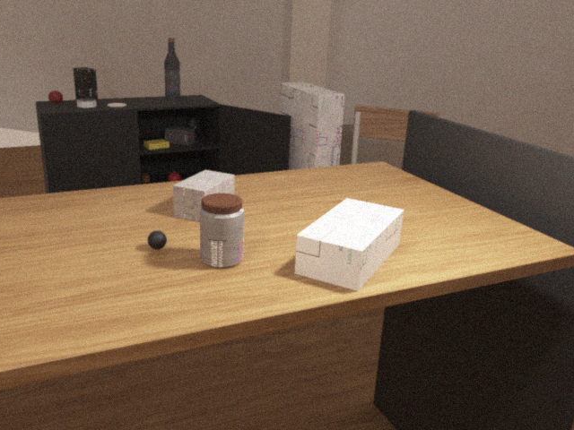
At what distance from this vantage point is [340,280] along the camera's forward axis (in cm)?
92.2

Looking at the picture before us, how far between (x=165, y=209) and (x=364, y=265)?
50.7cm

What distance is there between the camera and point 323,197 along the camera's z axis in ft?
4.397

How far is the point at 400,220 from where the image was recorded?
106.6cm

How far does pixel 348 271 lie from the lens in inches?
35.84

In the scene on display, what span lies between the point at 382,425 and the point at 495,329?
678 millimetres

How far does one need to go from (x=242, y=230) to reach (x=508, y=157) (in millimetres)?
731

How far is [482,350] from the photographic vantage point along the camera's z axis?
4.943 ft

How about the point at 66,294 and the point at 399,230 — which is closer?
the point at 66,294

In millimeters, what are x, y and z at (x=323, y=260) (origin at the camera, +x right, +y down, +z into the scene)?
(59, 75, 926)

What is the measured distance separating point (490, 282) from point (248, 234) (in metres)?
0.457

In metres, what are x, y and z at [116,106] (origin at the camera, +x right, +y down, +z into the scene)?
(-0.799, -0.509, 2.595)

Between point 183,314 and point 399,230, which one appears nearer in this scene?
point 183,314

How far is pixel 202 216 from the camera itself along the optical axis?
3.093 feet

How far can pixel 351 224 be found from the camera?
0.989 meters

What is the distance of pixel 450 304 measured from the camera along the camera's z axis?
62.89 inches

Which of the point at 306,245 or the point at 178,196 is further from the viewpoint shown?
the point at 178,196

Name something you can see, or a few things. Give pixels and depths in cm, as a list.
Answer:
- box (348, 243): 91.1 cm
- ball (157, 239): 100.7 cm
- jar (221, 230): 93.5 cm
